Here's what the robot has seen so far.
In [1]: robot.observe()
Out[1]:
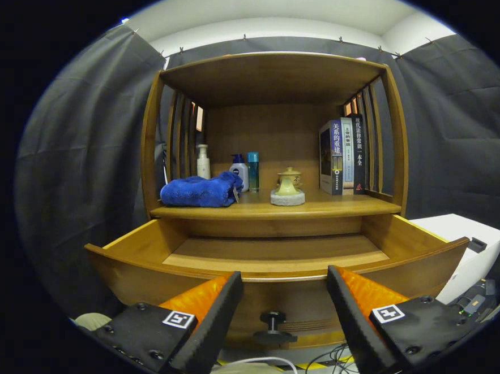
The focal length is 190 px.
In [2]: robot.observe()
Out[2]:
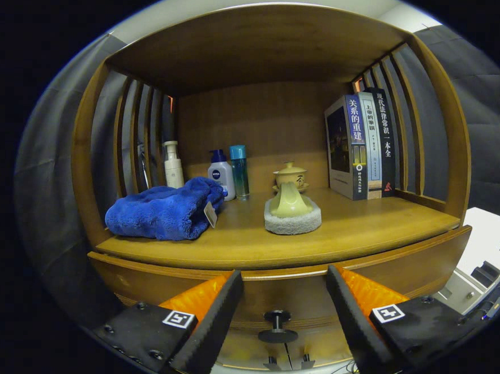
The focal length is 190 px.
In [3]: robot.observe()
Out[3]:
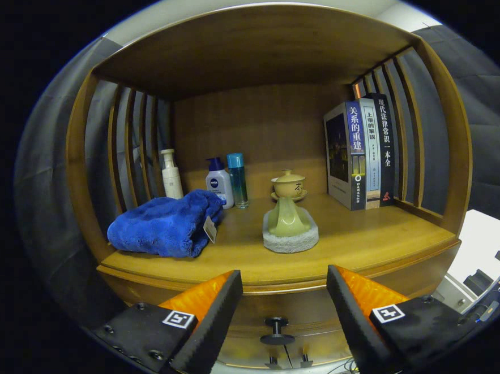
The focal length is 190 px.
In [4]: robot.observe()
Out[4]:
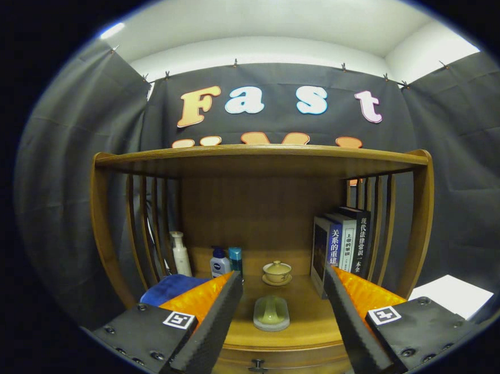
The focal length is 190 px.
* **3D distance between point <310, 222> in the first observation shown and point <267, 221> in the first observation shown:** 107 mm
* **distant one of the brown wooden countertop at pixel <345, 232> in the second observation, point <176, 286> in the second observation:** The brown wooden countertop at pixel <345, 232> in the second observation
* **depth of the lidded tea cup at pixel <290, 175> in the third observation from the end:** 389 mm
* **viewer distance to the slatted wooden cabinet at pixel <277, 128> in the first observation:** 618 mm
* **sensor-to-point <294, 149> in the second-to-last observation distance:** 453 mm
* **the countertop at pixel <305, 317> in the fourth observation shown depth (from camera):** 288 mm
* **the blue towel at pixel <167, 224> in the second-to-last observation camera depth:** 207 mm
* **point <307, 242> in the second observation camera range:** 174 mm
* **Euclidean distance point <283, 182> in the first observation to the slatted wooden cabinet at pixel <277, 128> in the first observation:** 319 mm
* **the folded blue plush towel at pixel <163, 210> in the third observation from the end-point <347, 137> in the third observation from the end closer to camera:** The folded blue plush towel at pixel <163, 210> in the third observation from the end
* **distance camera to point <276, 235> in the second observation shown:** 205 mm
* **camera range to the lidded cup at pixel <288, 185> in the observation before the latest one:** 389 mm
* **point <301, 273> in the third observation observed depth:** 158 mm
